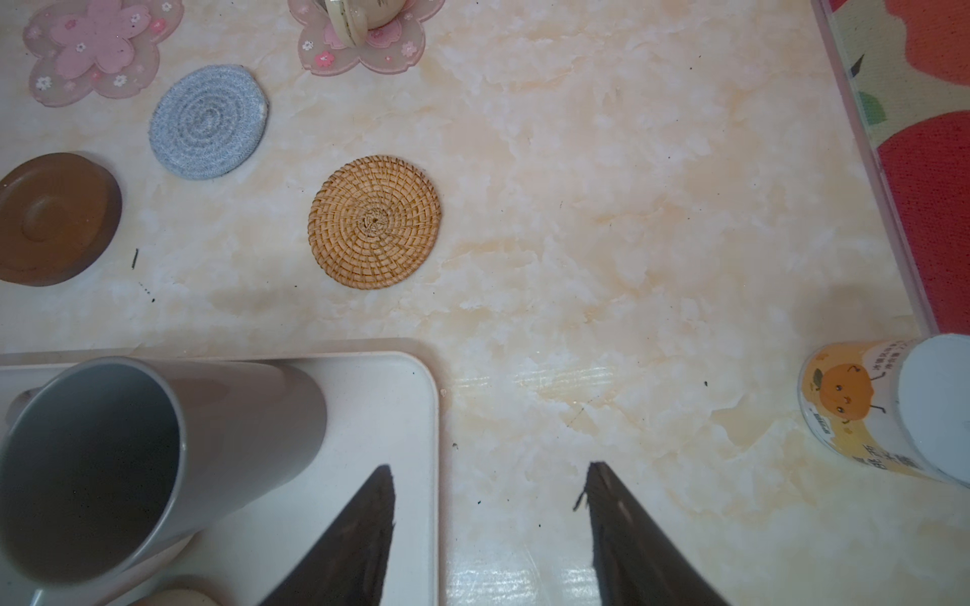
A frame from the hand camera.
true width of the rattan coaster at (375, 211)	106 mm.
depth reading for the translucent pink flower coaster at (92, 41)	332 mm.
